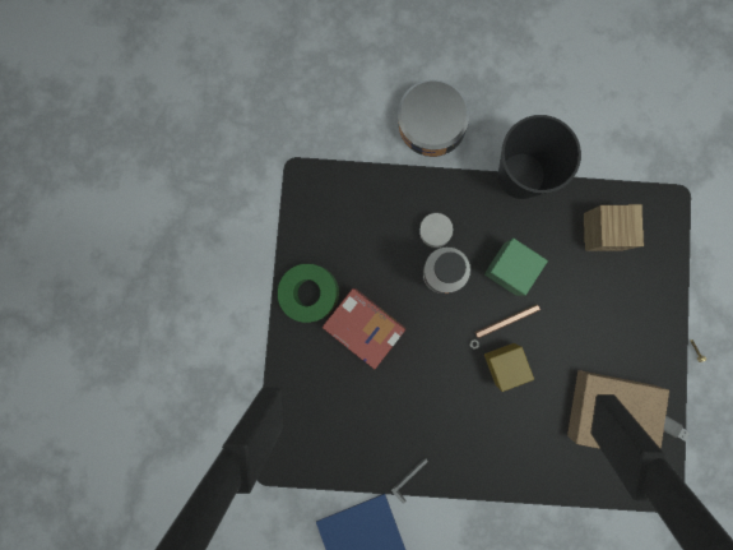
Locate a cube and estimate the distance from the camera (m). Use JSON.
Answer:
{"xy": [509, 366], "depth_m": 0.447}

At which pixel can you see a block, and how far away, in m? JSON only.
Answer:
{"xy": [515, 267], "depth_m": 0.444}

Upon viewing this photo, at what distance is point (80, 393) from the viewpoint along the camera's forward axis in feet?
1.79

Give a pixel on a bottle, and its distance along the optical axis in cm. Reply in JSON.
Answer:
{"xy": [446, 271], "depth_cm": 38.8}

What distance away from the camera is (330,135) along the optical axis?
20.75 inches

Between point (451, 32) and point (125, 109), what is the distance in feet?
1.38

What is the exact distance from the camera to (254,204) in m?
0.53

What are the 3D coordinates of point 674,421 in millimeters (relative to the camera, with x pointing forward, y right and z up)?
(449, 364, -172)

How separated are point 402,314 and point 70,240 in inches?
16.33

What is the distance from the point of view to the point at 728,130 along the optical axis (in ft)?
1.53

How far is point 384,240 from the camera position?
510 millimetres

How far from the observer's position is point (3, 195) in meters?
0.57

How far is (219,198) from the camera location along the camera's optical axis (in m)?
0.54

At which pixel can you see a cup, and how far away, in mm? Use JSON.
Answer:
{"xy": [538, 157], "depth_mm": 482}

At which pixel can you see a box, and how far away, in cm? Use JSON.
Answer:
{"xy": [363, 328], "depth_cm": 47.8}

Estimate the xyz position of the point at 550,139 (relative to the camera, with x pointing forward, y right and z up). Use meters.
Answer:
(0.444, 0.210, 0.153)

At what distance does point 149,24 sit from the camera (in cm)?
56.2

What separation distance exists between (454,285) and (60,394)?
48.7 cm

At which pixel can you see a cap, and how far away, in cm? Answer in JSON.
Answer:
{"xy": [436, 230], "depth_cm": 48.3}

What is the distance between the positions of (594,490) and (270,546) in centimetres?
38.5
